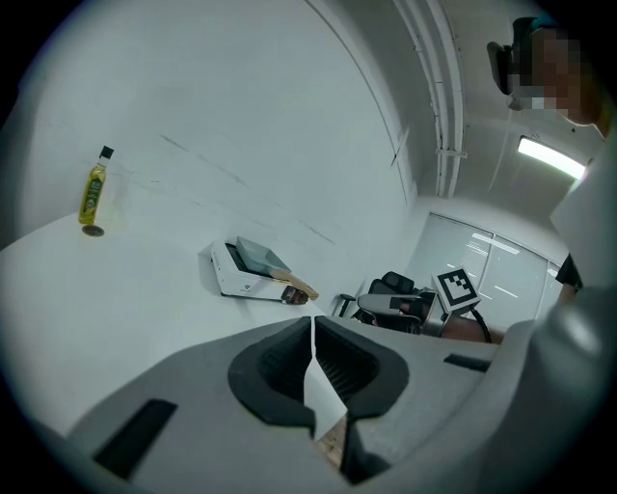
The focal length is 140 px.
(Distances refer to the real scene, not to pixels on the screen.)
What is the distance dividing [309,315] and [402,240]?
230.2 cm

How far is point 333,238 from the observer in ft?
3.19

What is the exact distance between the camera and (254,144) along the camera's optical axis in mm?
461

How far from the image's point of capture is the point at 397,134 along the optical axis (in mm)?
1122

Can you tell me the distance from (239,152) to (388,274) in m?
1.69

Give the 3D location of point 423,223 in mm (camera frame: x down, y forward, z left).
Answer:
(-390, 2050, -1890)

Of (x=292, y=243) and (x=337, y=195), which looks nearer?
(x=292, y=243)

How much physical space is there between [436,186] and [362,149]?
77.57 inches

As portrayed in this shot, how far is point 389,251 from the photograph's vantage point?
6.476 feet

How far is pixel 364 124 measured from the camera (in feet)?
2.58

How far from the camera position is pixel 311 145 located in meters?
0.61

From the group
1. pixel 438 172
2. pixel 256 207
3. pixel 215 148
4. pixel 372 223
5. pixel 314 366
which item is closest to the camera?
pixel 314 366

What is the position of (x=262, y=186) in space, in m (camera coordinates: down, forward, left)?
(-0.243, 0.549, 0.191)

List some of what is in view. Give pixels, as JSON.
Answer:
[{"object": "pan", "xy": [258, 256]}]

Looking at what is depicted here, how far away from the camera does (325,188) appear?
0.77 m

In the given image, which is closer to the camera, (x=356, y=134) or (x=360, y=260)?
(x=356, y=134)

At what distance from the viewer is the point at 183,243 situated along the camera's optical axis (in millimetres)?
424

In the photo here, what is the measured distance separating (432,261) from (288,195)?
93.07 inches
